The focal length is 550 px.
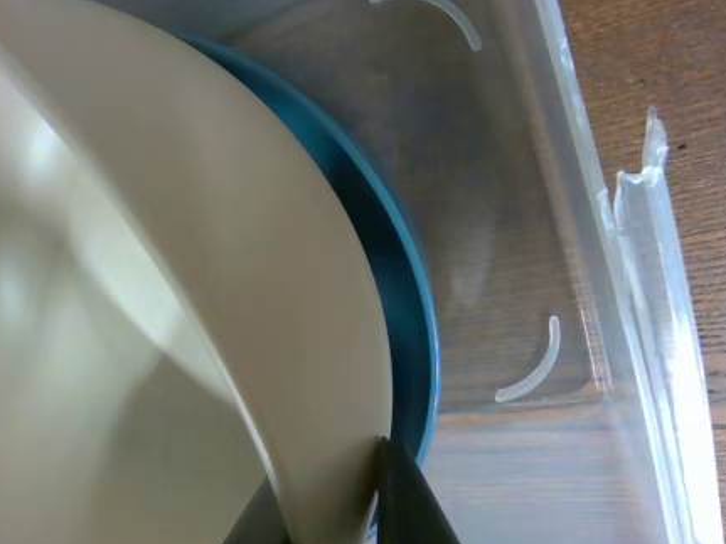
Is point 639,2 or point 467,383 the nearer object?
point 639,2

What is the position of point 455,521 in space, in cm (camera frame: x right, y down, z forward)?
(3.8, 10.4, 23.0)

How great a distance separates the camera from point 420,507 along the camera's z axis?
0.230ft

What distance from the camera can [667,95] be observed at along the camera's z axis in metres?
0.162

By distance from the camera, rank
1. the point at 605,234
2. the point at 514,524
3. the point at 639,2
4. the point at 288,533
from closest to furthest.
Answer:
the point at 288,533, the point at 639,2, the point at 605,234, the point at 514,524

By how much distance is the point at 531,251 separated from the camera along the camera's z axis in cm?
18.7

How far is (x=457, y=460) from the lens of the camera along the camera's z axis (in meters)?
0.221

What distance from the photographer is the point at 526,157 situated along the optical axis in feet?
0.585

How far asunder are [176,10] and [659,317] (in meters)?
0.198

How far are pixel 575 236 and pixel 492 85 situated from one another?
5.5 centimetres

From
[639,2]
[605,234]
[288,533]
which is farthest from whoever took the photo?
[605,234]

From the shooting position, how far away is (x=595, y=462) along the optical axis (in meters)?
0.204

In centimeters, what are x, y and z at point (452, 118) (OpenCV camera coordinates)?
(2.9, -5.0, 18.1)

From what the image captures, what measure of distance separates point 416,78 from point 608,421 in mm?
136

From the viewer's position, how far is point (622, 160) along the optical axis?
0.561ft

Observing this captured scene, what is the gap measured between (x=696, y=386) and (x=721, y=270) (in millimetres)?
40

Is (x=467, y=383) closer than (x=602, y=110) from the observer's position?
No

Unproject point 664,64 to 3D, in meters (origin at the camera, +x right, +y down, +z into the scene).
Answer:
(0.086, -0.059, 0.160)

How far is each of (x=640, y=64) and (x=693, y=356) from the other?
0.094m

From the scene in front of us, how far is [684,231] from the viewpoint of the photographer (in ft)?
0.565

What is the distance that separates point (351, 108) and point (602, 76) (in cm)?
7.8

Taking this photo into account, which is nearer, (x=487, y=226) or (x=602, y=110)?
(x=602, y=110)

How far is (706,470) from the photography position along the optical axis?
0.194 metres
